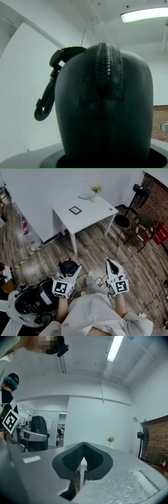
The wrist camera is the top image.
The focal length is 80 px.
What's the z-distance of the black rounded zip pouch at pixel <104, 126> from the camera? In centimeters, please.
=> 5 cm.
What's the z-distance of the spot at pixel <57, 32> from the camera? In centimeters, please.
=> Looks like 122 cm.
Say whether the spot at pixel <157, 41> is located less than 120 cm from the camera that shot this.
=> No.
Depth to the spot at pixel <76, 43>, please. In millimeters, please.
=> About 1519 mm.
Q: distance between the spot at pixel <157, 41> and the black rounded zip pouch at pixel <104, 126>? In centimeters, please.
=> I'd say 265 cm.
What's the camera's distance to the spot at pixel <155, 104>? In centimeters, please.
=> I'd estimate 146 cm.
